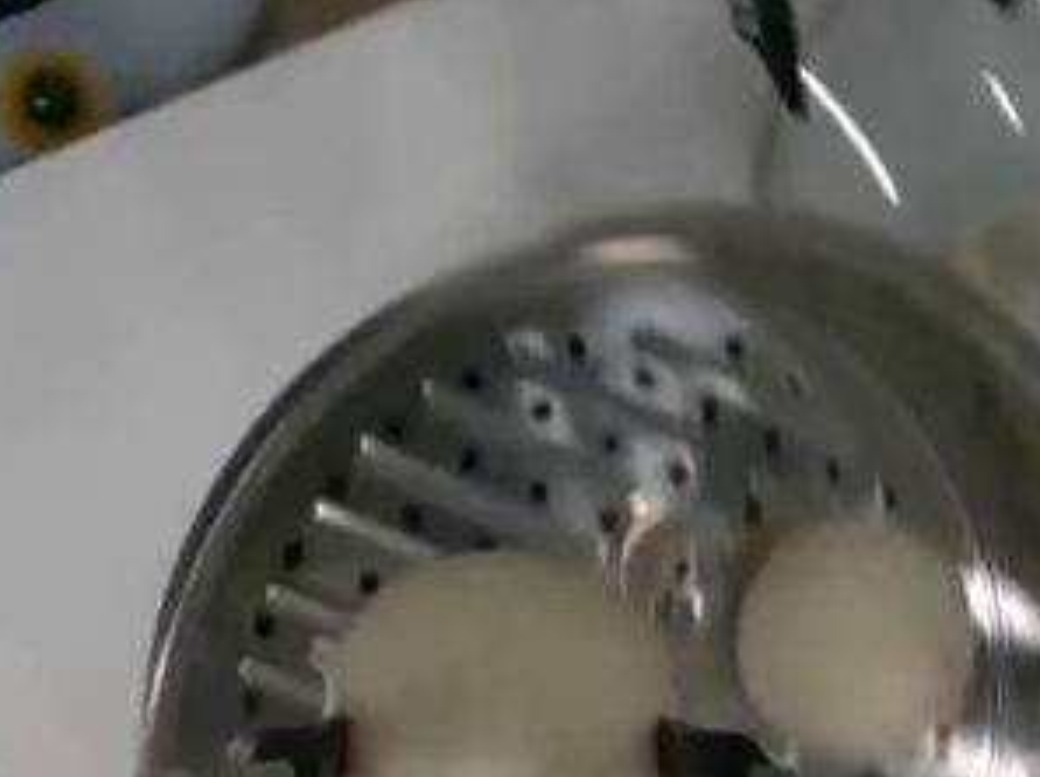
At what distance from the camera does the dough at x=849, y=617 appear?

Looks like 34.1 centimetres.

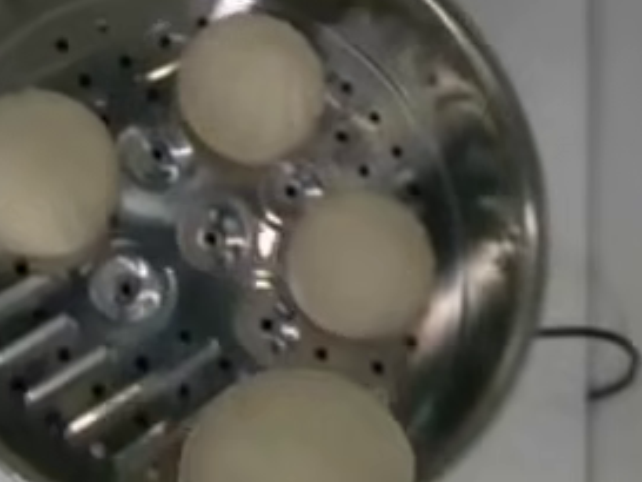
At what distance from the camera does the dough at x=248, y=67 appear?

Looks like 36.9 centimetres.

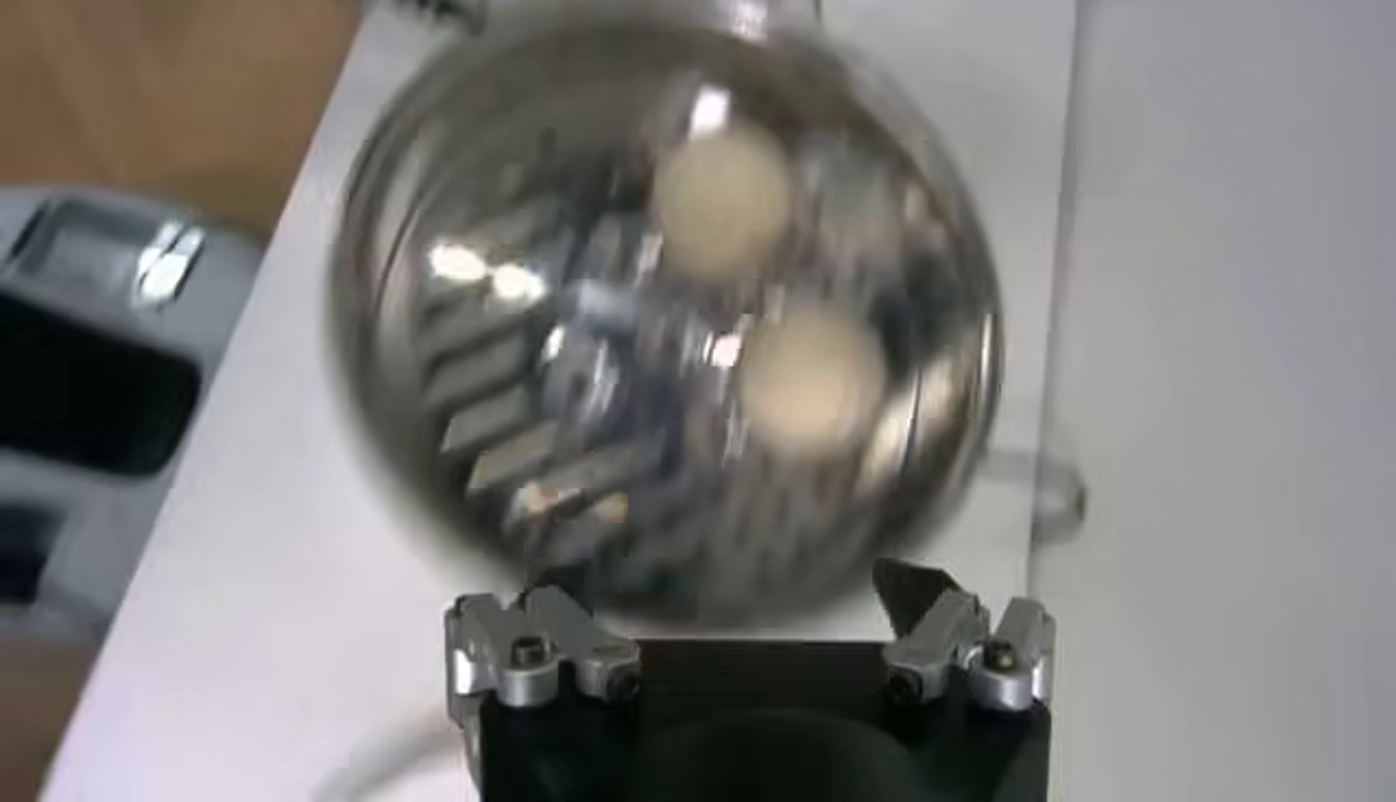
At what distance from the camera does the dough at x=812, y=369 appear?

Looks like 35.1 centimetres.

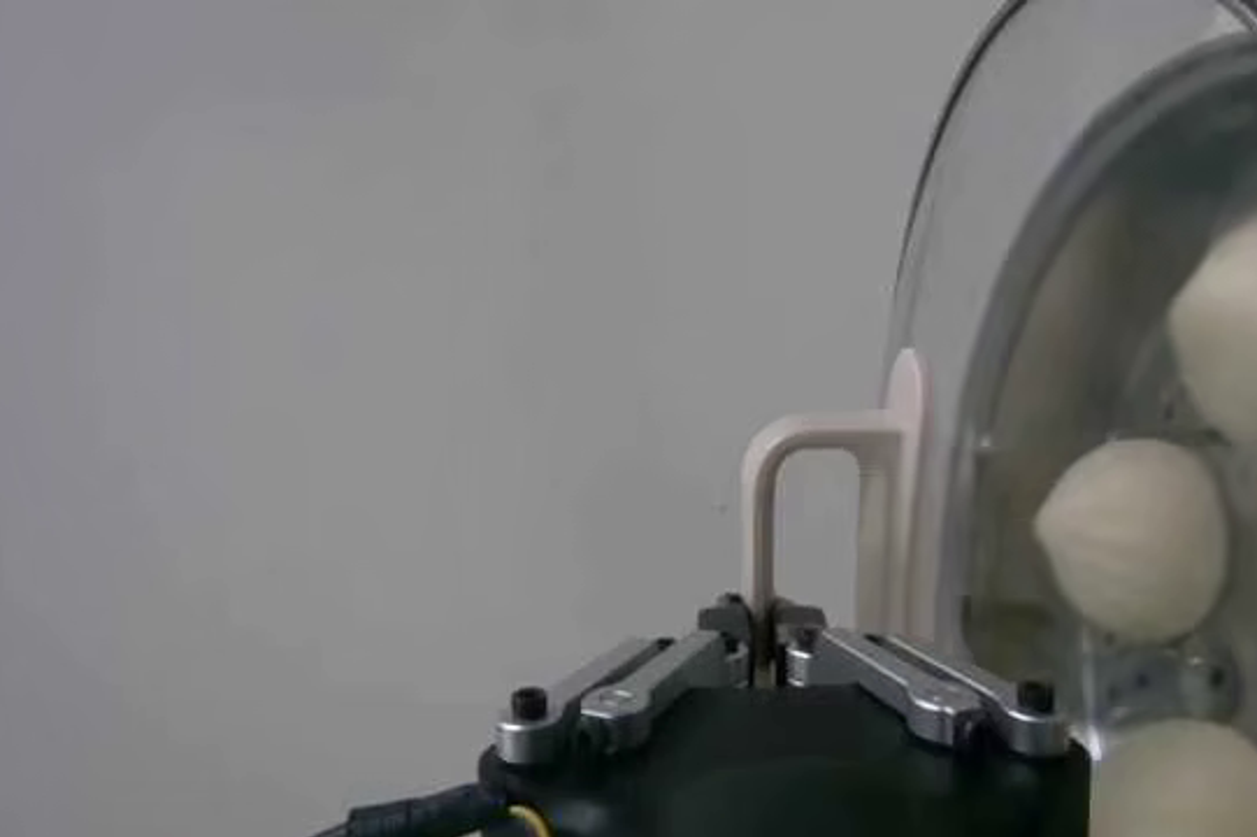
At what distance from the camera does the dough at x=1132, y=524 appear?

Looks like 26.9 centimetres.

